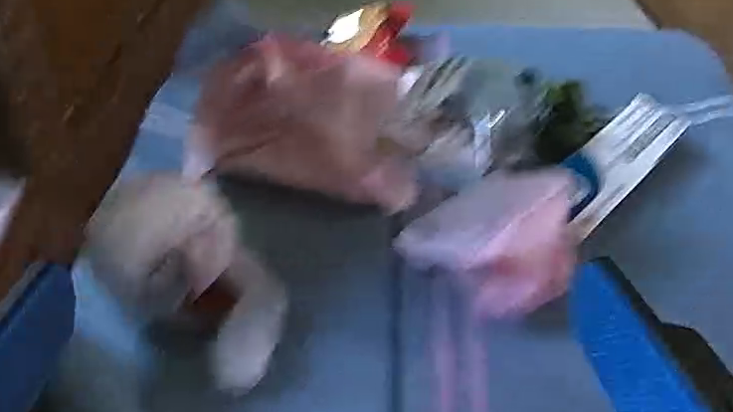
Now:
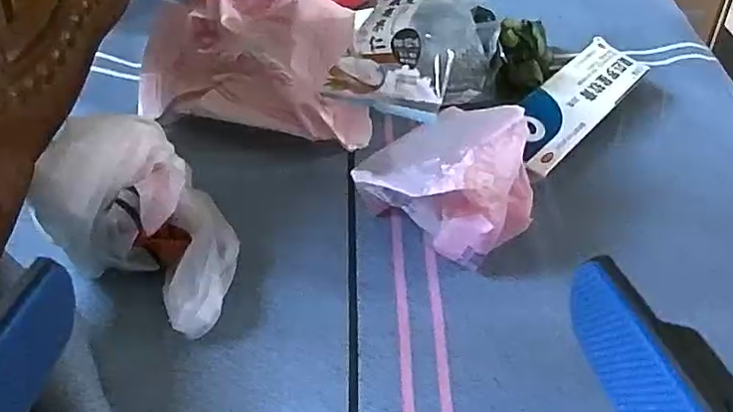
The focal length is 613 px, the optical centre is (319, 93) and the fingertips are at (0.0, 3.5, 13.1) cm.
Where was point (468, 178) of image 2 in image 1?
[511, 239]
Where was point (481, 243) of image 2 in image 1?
[523, 304]
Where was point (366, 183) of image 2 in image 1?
[411, 246]
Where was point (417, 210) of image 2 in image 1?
[459, 272]
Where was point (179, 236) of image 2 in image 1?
[226, 297]
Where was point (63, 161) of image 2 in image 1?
[115, 221]
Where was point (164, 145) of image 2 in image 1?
[213, 206]
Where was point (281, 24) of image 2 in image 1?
[328, 85]
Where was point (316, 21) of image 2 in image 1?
[363, 81]
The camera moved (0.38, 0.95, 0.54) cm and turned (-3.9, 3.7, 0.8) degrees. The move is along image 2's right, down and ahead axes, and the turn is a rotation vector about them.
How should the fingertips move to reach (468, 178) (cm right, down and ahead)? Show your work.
In image 1: (511, 239)
Lens distortion: too large to triangulate
Depth ≈ 21.6 cm
Right of the camera = (x - centre x) · depth / focal length = (468 - 319) · 21.6 / 613 = 5.3 cm
Down from the camera = (y - centre y) · depth / focal length = (178 - 93) · 21.6 / 613 = 3.0 cm
From the fingertips = (right, down, depth) - fingertips = (5.3, 3.0, 21.6) - (0.0, 3.5, 13.1) = (5.3, -0.5, 8.5) cm
If I closed now, would that point be between the fingertips? no
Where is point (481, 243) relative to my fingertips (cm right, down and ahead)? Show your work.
In image 1: (523, 304)
Lens distortion: too large to triangulate
Depth ≈ 22.9 cm
Right of the camera ≈ 6.4 cm
Down from the camera ≈ 5.8 cm
From the fingertips = (right, down, depth) - fingertips = (6.4, 5.8, 22.9) - (0.0, 3.5, 13.1) = (6.4, 2.3, 9.8) cm
If I closed now, would that point be between the fingertips? no
